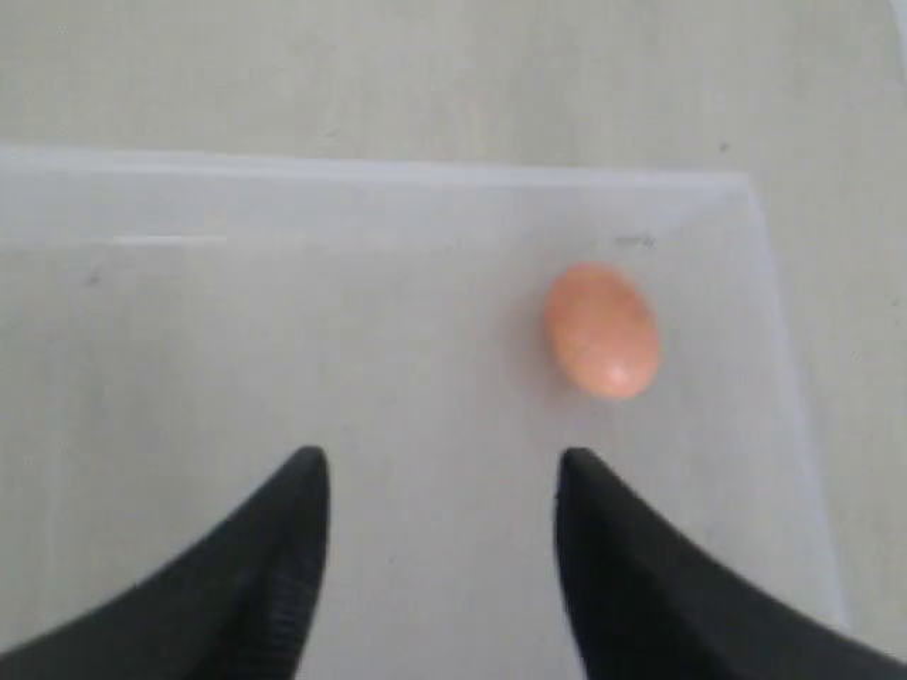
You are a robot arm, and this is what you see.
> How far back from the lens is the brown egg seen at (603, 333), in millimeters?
275 millimeters.
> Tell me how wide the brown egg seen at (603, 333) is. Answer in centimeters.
5.7 centimeters.
